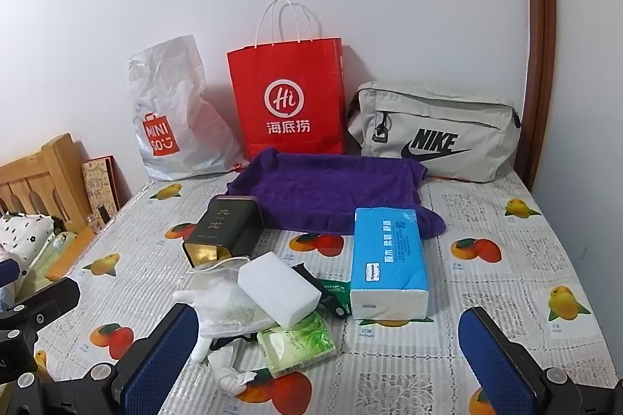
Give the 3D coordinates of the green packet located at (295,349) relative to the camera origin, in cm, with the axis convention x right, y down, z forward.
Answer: -3.4, 13.5, 29.8
